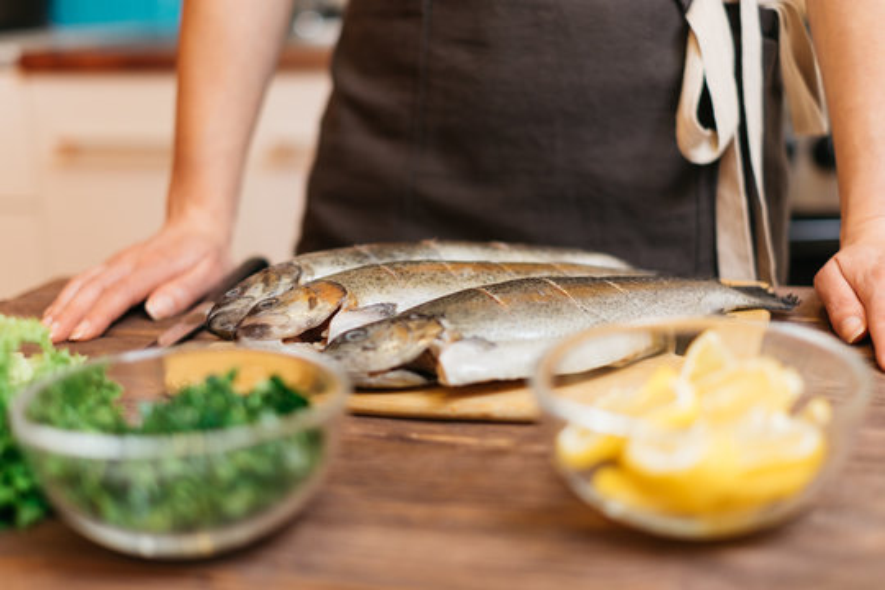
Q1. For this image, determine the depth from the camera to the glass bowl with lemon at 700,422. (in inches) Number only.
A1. 23.4

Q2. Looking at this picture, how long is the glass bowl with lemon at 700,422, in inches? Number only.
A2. 5.4

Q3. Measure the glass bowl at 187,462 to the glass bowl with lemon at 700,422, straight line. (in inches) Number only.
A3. 8.9

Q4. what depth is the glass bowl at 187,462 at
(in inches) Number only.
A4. 22.0

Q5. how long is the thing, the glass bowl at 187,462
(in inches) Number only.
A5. 5.2

